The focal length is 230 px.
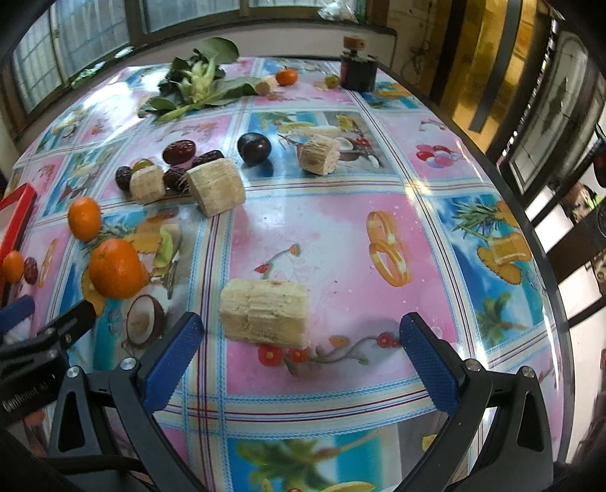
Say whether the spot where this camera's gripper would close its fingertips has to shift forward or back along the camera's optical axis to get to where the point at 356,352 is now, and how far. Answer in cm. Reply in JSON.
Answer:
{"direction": "back", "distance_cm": 3.0}

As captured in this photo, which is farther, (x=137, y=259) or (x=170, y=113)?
(x=170, y=113)

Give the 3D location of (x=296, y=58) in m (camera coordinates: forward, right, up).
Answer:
(0.387, -0.008, 0.423)

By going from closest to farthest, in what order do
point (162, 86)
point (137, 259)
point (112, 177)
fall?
point (137, 259), point (112, 177), point (162, 86)

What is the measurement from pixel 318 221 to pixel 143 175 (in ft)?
0.412

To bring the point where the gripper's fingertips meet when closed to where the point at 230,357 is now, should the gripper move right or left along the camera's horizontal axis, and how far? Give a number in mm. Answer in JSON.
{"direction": "left", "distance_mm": 34}

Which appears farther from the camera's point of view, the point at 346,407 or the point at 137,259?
the point at 137,259

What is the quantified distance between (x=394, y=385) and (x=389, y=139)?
204mm

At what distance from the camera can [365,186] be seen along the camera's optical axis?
0.156m

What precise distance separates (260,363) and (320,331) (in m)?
0.032

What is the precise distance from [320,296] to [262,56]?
50.4cm

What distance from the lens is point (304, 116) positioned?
8.43 inches

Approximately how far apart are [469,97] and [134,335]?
1.320 meters

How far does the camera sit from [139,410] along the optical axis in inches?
1.60

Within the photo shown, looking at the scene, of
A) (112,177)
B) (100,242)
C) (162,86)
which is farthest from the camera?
(162,86)

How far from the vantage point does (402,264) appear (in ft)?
0.407

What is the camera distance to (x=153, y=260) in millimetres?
123

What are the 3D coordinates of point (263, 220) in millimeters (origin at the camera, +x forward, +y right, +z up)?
(139, -22, 18)

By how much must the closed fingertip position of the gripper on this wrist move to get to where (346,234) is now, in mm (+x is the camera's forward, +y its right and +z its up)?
(5, 26, 45)

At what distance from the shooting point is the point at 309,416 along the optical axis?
0.083 m

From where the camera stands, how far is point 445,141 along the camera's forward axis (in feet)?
0.636

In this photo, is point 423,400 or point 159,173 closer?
point 423,400

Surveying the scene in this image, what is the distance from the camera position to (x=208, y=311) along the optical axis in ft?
0.357

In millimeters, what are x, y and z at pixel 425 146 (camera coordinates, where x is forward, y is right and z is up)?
(191, 124, 102)

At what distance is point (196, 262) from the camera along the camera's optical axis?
123 millimetres

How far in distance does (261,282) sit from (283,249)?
0.039 meters

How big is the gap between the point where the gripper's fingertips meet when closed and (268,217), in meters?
0.061
